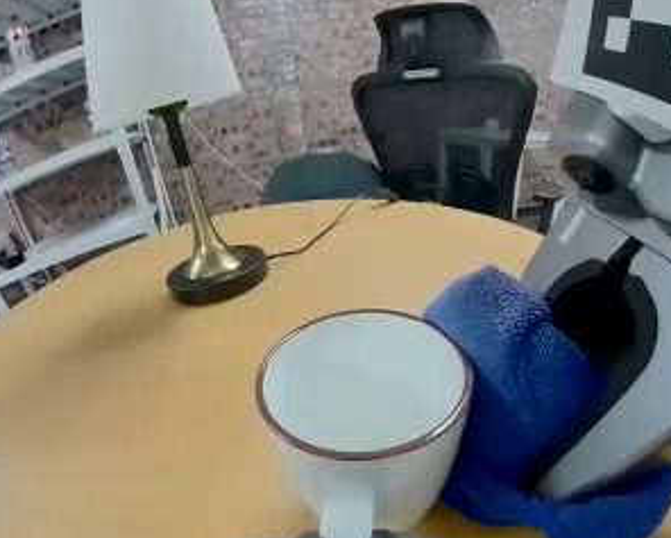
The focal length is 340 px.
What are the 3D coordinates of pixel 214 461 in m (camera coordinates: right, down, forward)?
(-0.080, 0.119, 0.187)

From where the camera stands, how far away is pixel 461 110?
85.5 centimetres

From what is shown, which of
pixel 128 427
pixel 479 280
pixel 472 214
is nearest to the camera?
pixel 479 280

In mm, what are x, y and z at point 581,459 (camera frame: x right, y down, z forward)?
(79, 55, 82)

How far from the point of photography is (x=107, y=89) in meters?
0.287

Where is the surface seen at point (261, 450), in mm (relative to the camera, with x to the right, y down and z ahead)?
(-48, 112, 192)

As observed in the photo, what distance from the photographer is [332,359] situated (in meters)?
0.134

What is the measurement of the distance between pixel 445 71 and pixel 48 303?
0.967 meters

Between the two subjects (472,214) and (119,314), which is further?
(472,214)

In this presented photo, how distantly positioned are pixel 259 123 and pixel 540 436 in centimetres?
230.4

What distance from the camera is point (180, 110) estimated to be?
353mm

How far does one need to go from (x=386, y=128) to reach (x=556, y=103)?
242.9 cm

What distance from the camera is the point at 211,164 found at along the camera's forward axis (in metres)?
2.119

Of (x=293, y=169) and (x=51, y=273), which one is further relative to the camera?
(x=51, y=273)

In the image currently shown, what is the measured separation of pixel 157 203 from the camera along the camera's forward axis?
1944mm

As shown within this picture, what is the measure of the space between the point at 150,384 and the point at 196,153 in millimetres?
2091

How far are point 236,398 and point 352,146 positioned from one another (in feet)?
7.535

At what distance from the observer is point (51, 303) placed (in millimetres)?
492

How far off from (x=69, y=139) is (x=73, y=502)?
75.26 inches

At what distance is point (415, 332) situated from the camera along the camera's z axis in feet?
0.441

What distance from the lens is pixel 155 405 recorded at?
0.241 m

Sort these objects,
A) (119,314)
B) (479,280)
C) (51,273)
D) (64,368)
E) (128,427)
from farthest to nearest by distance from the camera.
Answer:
1. (51,273)
2. (119,314)
3. (64,368)
4. (128,427)
5. (479,280)

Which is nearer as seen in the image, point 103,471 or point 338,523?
point 338,523
